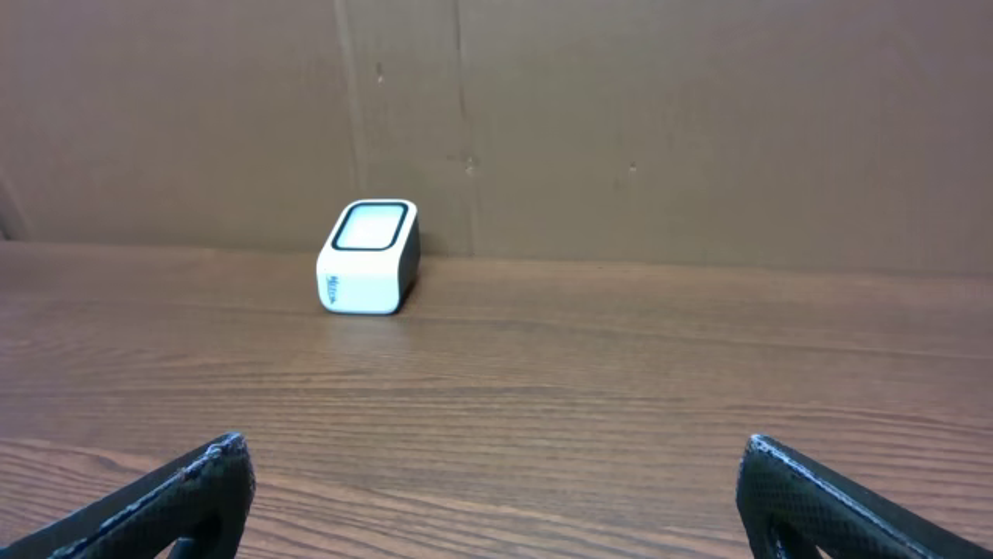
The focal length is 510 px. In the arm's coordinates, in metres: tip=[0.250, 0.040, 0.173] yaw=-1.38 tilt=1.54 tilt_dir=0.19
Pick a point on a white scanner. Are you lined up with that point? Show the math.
White scanner: pixel (370, 256)
Where the gripper would land if it went straight down: below the picture
Gap right in the picture ≈ -0.133 m
Gap up in the picture ≈ 0.403 m
Picture right, in the arm's axes = (cos(yaw), sin(yaw)) = (cos(-1.38), sin(-1.38)) = (0.190, -0.982)
Picture up, in the arm's axes = (-sin(yaw), cos(yaw)) = (0.982, 0.190)
Move = gap right * picture right + gap up * picture up = -0.133 * (0.190, -0.982) + 0.403 * (0.982, 0.190) = (0.370, 0.207) m
Goal = tip + move = (0.250, 0.040) + (0.370, 0.207) = (0.620, 0.247) m
Distance to move = sqrt(0.370^2 + 0.207^2) = 0.424 m
Lined up (within 0.02 m)? 0.424 >= 0.02, so no
